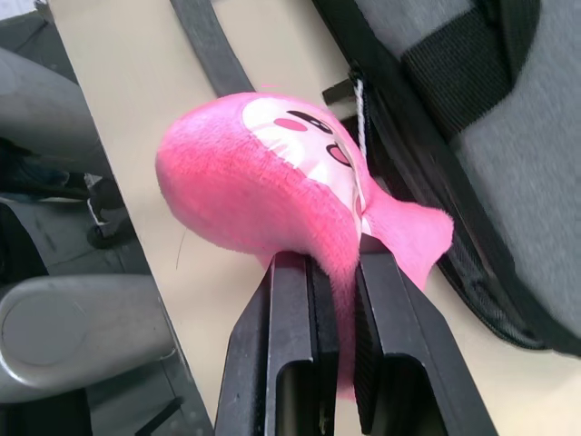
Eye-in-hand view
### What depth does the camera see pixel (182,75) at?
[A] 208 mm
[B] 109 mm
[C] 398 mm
A

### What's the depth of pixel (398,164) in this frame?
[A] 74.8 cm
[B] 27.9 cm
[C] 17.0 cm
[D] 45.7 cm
C

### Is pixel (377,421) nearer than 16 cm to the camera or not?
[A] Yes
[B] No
A

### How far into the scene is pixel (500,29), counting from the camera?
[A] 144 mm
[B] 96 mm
A

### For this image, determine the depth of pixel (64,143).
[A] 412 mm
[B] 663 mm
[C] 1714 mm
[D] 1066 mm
A

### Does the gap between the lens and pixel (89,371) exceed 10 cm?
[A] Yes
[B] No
A

